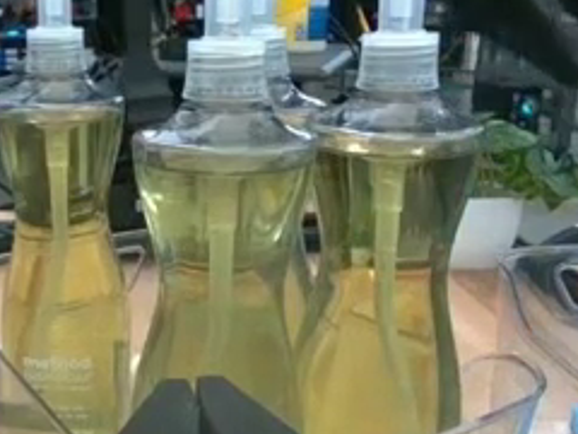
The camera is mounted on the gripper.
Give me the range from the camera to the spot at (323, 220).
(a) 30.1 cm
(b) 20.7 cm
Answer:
a
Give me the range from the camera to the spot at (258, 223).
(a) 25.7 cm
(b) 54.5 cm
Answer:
a
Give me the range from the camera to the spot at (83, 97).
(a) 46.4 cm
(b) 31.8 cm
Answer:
b
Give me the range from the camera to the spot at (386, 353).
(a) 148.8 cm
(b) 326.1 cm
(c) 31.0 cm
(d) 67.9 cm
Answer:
c
